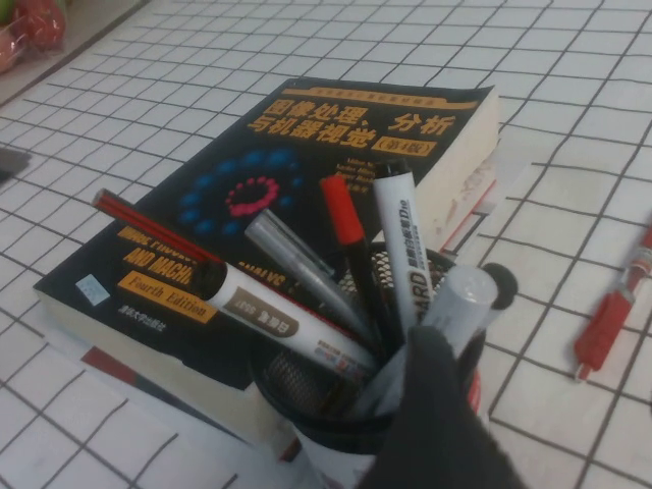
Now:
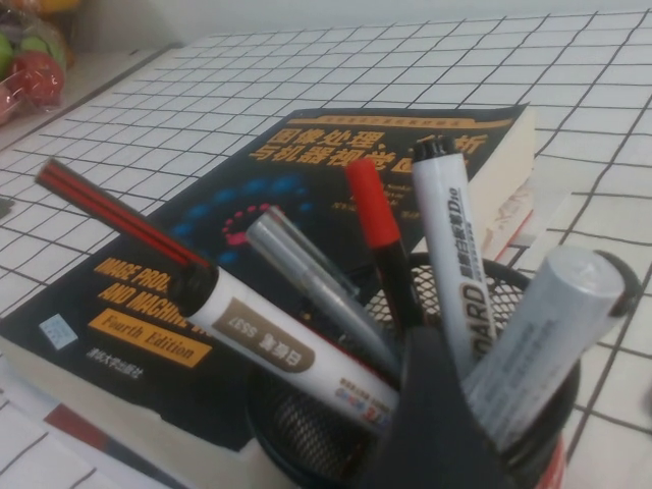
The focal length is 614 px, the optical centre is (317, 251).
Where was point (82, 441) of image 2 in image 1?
[114, 377]
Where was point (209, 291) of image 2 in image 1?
[220, 283]
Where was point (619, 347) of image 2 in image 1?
[552, 304]
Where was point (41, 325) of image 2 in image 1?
[77, 284]
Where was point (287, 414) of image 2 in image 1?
[280, 364]
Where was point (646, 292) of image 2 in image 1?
[581, 258]
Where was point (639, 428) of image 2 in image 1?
[560, 371]
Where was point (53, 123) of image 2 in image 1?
[58, 72]
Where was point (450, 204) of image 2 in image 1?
[401, 212]
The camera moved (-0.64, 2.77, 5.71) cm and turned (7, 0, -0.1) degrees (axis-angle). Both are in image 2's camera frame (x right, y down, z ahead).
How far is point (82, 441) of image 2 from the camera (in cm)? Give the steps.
Same point in image 1: (114, 377)
Lens distortion: small
With the camera's turn undone = (114, 377) rotated by (-7, 0, 0.1) degrees = (107, 457)
Parallax in x = 107 - 82 = 25 px
Pixels from centre = 107 - 317 = -210 px
Depth = (focal length · move right - pixels from centre · move ahead) / parallax = (614 · (-0.64) - (-210) · 5.71) / 25 = (-392.96 - (-1199.1)) / 25 = 806.14 / 25 = 32.2 cm
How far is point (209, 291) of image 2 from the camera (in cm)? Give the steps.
Same point in image 1: (220, 283)
Lens distortion: small
With the camera's turn undone = (220, 283) rotated by (-7, 0, 0.1) degrees = (219, 359)
Parallax in y = 359 - 291 = 68 px
Pixels from centre = 359 - 251 = 108 px
Depth = (focal length · move down - pixels from centre · move ahead) / parallax = (614 · 2.77 - 108 · 5.71) / 68 = (1700.78 - 616.68) / 68 = 1084.1 / 68 = 15.9 cm
